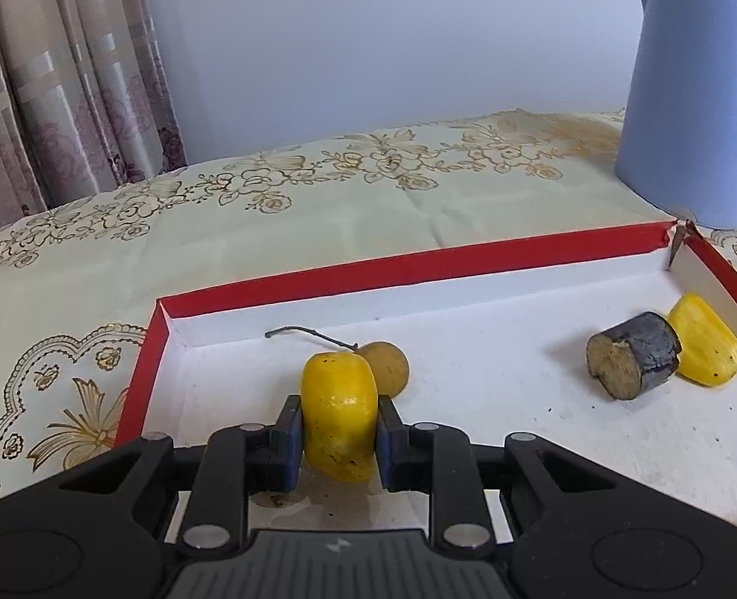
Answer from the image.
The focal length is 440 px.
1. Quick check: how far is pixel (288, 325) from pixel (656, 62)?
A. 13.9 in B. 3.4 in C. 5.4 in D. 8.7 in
A
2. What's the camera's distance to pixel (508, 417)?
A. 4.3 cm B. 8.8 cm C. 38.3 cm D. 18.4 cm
D
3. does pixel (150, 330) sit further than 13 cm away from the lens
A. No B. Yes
B
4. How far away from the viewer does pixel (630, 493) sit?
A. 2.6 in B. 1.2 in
A
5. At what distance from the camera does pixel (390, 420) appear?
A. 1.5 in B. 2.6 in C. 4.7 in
C
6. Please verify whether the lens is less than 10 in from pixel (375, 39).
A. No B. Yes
A
